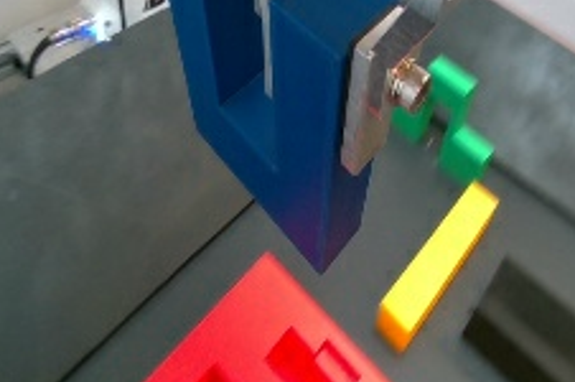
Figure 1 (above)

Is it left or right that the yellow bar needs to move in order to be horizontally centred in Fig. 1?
Left
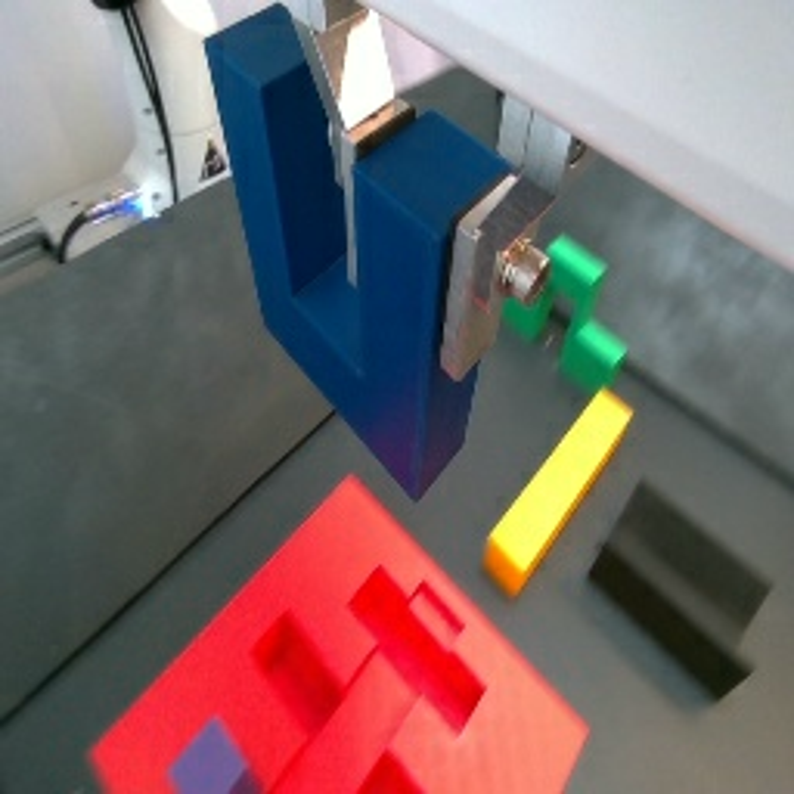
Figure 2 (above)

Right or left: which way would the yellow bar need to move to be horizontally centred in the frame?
Left
